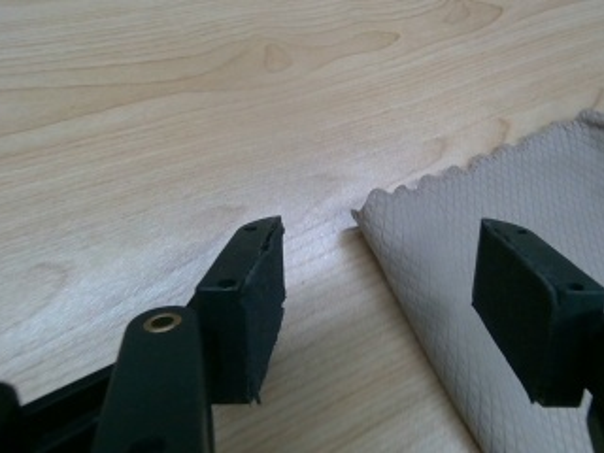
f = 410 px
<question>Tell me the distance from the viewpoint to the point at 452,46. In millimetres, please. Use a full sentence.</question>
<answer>The point at 452,46 has a depth from the camera of 181mm.</answer>
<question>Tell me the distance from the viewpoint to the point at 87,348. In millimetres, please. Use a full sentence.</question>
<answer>The point at 87,348 has a depth from the camera of 111mm.</answer>
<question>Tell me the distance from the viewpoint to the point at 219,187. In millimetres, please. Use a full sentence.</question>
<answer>The point at 219,187 has a depth from the camera of 136mm.</answer>
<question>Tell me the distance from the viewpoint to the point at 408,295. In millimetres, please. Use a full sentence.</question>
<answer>The point at 408,295 has a depth from the camera of 125mm.</answer>
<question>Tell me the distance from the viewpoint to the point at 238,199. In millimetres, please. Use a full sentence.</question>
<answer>The point at 238,199 has a depth from the camera of 135mm.</answer>
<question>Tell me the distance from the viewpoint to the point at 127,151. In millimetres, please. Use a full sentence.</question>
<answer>The point at 127,151 has a depth from the camera of 137mm.</answer>
